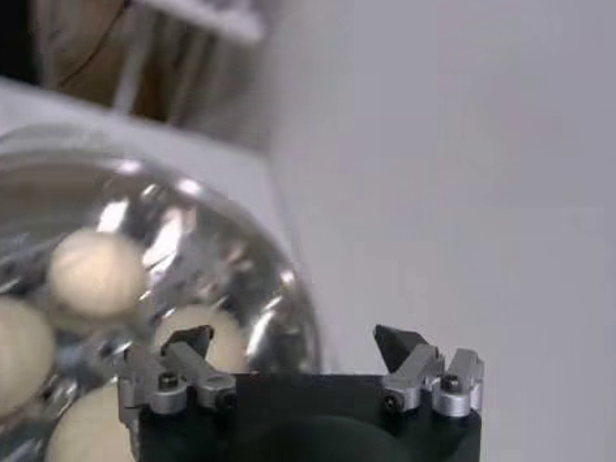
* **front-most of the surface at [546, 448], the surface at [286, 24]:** surface at [546, 448]
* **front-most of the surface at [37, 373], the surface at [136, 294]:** surface at [37, 373]
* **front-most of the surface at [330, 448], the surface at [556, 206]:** surface at [330, 448]
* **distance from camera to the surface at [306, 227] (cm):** 76.4
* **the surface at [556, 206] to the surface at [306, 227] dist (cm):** 43.0
